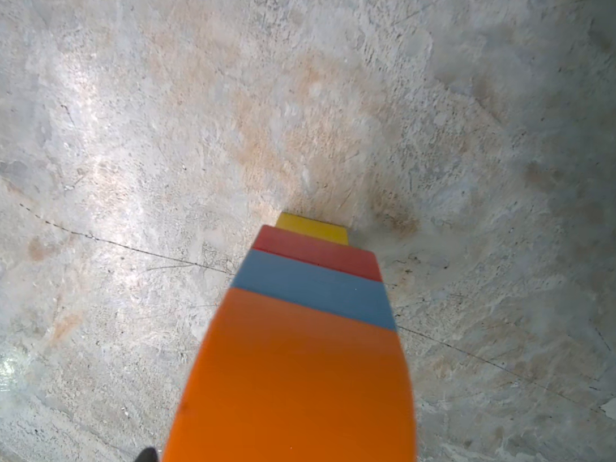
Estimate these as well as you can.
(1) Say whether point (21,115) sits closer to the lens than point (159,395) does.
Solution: Yep
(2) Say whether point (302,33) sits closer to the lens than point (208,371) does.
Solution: Nope
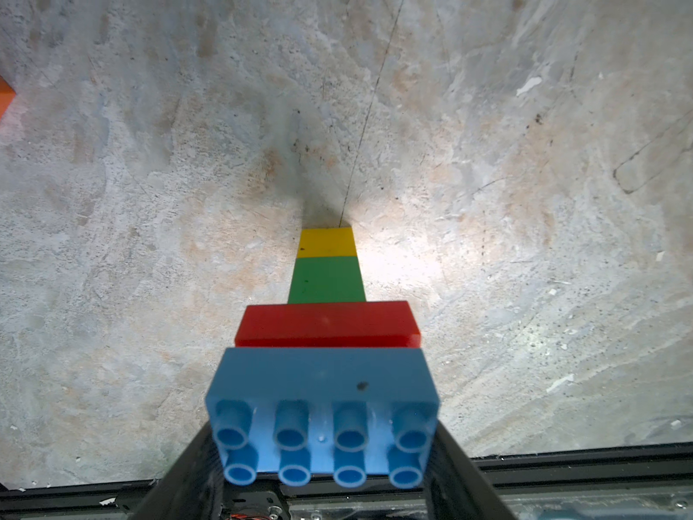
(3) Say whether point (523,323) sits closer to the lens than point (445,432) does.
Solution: Nope
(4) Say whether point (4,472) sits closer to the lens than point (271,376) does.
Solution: Nope
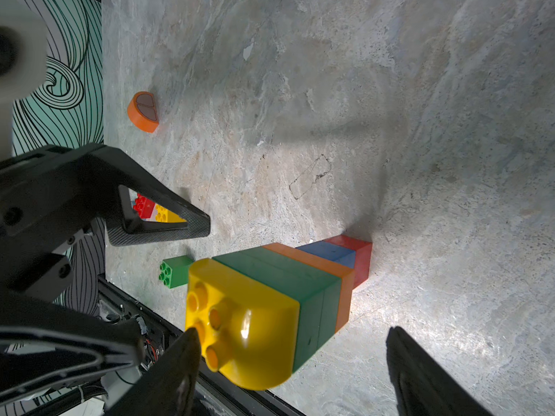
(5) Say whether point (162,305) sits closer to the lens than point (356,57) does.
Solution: Nope
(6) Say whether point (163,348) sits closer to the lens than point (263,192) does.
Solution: Nope
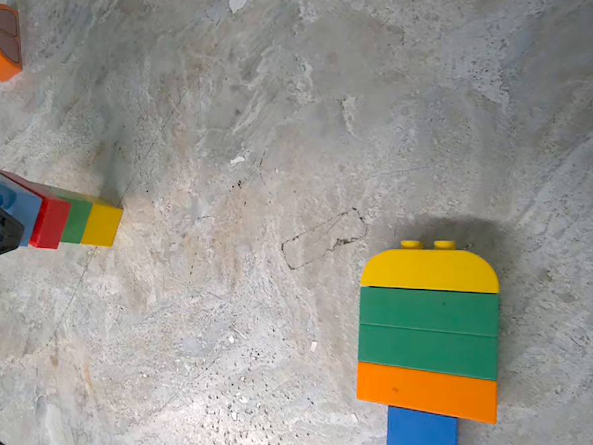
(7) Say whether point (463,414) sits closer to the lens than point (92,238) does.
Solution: Yep
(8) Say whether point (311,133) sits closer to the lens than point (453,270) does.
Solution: Nope
